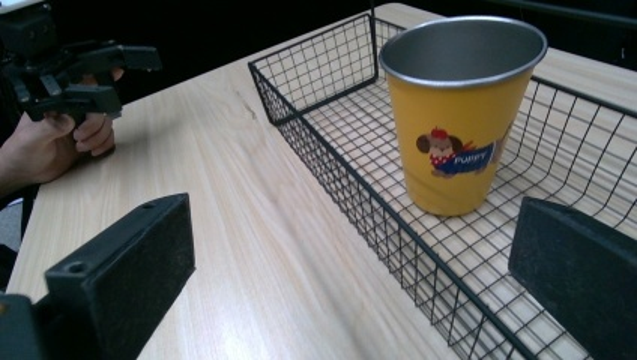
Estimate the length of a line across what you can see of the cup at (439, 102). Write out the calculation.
Real size: about 7.4 cm
Edge pixels: (386, 80), (508, 131)
Size in pixels = sqrt((508 - 386)^2 + (131 - 80)^2) = 132 px
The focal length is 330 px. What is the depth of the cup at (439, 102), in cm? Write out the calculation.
Distance from the camera = focal length * real size / size in pixels = 330 * 7.4 / 132 = 18.5 cm
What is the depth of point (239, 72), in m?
0.508
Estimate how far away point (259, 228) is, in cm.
26.9
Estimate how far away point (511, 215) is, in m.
0.227
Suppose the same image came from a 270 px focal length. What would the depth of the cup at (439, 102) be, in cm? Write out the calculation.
Distance from the camera = focal length * real size / size in pixels = 270 * 7.4 / 132 = 15.1 cm
